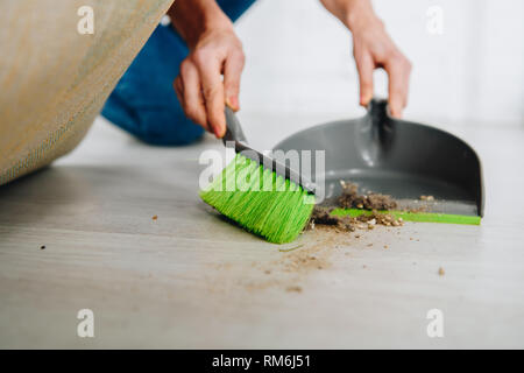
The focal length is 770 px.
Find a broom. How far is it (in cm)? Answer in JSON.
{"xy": [260, 191], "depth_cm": 72.8}
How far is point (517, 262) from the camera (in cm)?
68.6
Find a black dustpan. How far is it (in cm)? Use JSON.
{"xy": [398, 162], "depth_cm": 89.9}
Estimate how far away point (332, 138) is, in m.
0.91
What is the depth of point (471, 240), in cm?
72.2
